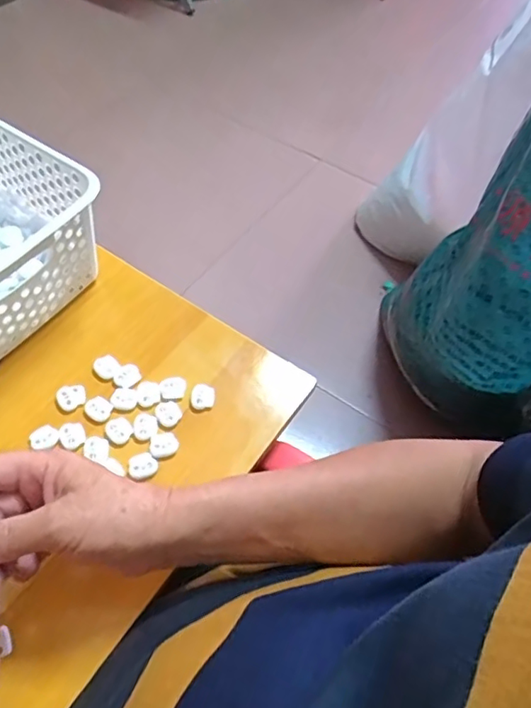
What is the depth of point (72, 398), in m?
0.47
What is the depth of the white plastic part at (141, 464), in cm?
44.0
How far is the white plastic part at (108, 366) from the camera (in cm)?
48.9
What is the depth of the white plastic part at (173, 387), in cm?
47.9
